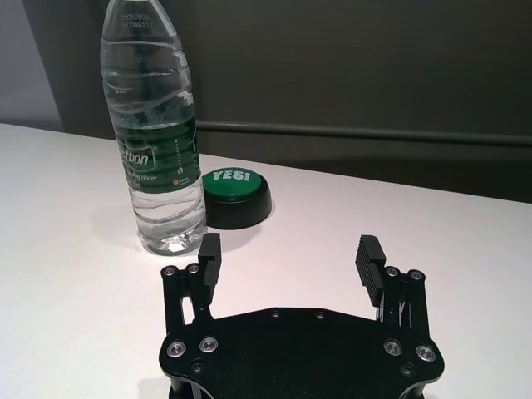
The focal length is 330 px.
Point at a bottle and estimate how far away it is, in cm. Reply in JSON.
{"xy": [145, 66], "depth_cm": 20.6}
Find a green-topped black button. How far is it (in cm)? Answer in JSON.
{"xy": [237, 191], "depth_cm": 33.4}
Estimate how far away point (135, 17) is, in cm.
19.4
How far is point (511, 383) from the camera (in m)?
0.202
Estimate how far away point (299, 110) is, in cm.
87.0
